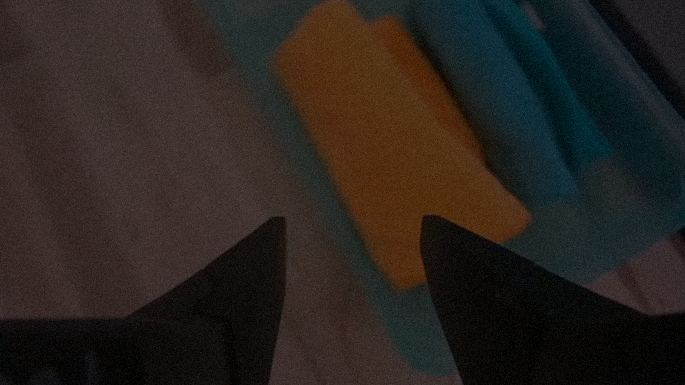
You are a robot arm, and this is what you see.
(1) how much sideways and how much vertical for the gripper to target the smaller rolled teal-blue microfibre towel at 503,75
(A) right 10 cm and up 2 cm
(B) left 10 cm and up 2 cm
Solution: A
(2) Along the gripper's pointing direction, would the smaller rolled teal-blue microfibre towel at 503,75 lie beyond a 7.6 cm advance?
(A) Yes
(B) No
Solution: A
